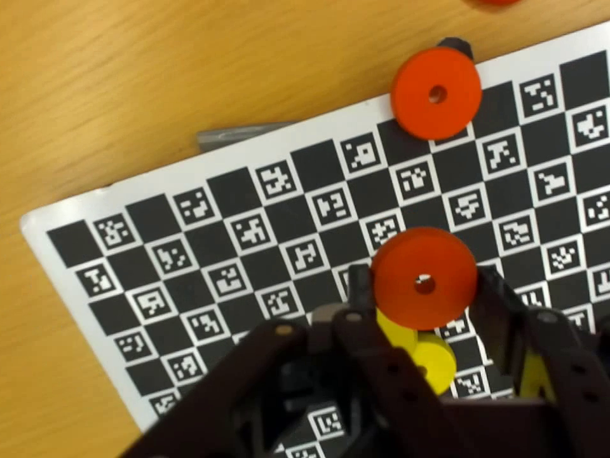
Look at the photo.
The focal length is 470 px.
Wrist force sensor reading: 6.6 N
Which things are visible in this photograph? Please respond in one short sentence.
The photograph shows a black-and-white patterned board, orange discs, yellow round pieces, a grey object and a dark gripper on a wood-look surface.

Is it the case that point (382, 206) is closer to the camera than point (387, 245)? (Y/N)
N

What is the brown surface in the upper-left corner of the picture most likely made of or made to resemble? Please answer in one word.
Wood

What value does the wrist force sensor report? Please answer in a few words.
It reports 6.6 N.

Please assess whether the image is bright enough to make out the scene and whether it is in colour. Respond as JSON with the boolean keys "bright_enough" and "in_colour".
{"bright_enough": true, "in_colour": true}

